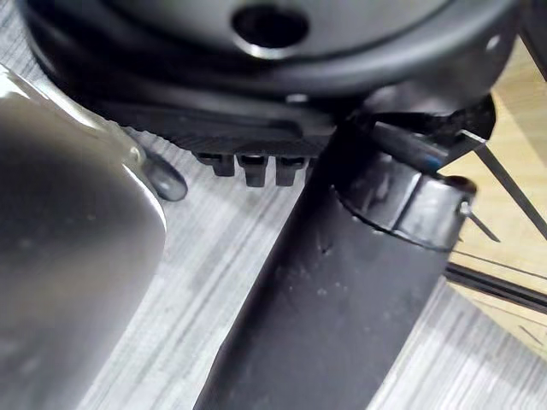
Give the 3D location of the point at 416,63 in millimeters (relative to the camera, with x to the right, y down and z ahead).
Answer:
(23, -27, 44)

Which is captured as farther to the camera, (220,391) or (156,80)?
(220,391)

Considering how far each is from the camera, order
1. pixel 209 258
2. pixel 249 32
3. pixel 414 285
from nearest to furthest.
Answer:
pixel 249 32 < pixel 414 285 < pixel 209 258

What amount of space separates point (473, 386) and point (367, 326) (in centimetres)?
142.3

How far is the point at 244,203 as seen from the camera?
62.6cm

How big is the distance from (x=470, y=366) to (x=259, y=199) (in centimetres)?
109.8

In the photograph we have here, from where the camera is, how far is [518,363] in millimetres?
1117

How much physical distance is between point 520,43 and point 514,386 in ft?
5.24

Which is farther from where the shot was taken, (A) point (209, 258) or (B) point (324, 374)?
(A) point (209, 258)

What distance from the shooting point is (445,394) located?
3.305ft

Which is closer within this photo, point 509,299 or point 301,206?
point 301,206

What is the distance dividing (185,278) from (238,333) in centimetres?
61.2

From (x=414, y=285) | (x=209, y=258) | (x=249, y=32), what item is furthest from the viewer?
(x=209, y=258)

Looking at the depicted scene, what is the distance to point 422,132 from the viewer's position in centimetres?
5.7

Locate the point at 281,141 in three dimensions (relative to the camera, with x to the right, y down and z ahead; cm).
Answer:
(0.0, -2.2, 7.1)

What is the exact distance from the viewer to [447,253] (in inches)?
2.46

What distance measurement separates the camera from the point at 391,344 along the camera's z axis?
0.07 meters

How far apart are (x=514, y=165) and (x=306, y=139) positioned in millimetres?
342

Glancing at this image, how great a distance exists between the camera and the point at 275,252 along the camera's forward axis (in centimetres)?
6.7

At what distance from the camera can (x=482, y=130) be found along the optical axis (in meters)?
0.06

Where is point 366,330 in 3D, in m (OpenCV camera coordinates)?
(0.020, 0.027, 0.062)

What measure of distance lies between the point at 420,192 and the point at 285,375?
0.178ft

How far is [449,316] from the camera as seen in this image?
36.19 inches
